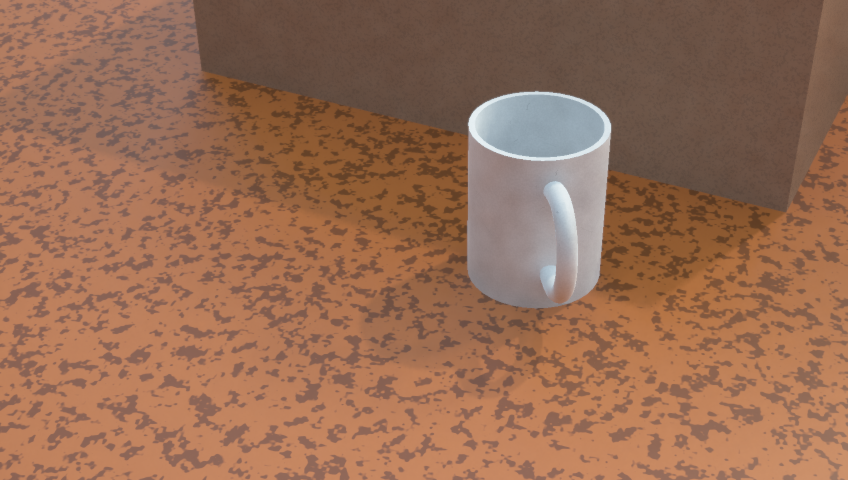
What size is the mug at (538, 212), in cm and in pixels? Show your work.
Physical size ≈ 10.9 cm
Opposite edges: (538, 307), (539, 92)
Size in pixels = √((539 - 538)² + (307 - 92)²) = 215 px
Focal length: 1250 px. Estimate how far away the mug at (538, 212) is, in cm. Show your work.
Distance from the camera = focal length × physical size / size in pixels = 1250 × 10.9 / 215 = 63.4 cm
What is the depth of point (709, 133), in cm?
69.7
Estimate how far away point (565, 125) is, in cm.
64.2
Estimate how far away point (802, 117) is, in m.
0.67
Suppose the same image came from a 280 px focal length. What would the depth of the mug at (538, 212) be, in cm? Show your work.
Distance from the camera = focal length × physical size / size in pixels = 280 × 10.9 / 215 = 14.2 cm
